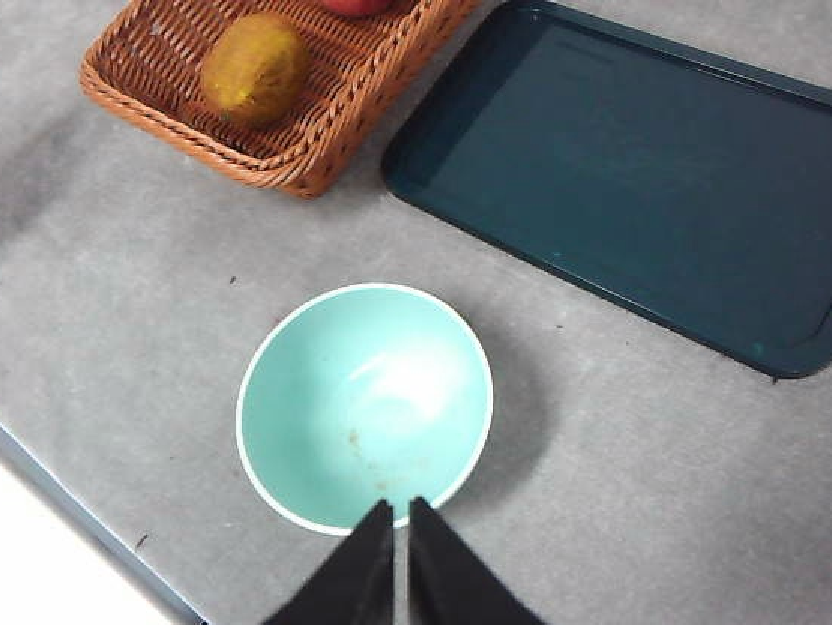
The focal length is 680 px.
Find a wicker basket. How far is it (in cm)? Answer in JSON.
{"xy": [140, 68], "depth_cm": 44.9}
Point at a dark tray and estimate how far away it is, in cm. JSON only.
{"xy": [684, 181], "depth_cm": 36.8}
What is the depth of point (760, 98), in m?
0.377
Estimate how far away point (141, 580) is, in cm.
35.7
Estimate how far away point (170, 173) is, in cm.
45.9
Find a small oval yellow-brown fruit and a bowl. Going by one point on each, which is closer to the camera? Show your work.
Small oval yellow-brown fruit: at (254, 74), depth ≈ 40.4 cm
Bowl: at (364, 406), depth ≈ 36.2 cm
Comparison: 36.2 < 40.4
Answer: bowl
